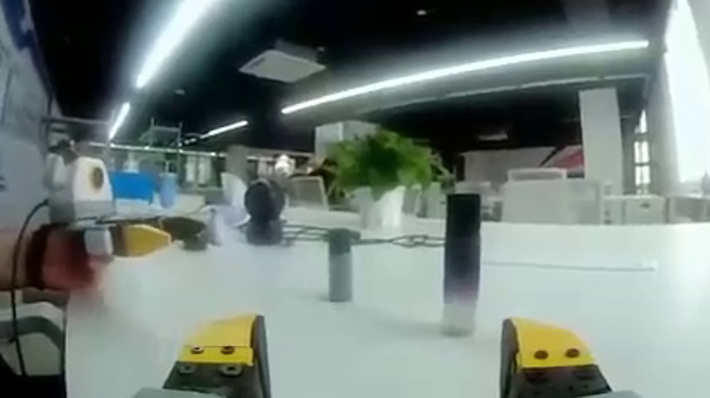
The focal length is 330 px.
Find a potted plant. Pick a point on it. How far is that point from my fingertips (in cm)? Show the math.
Where the fingertips would meet: pixel (424, 298), depth ≈ 12.8 cm
Potted plant: pixel (375, 164), depth ≈ 96.8 cm
Forward = object depth − fingertip depth = 96.8 − 12.8 = 84.0 cm
Right of the fingertips ≈ -7.3 cm
Down from the fingertips ≈ -4.9 cm
Total distance = √(forward² + right² + down²) = √(84.0² + (-7.3)² + (-4.9)²) = 84.5 cm
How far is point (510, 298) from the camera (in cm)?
34.5
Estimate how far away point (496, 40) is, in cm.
346.5
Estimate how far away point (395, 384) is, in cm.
18.3
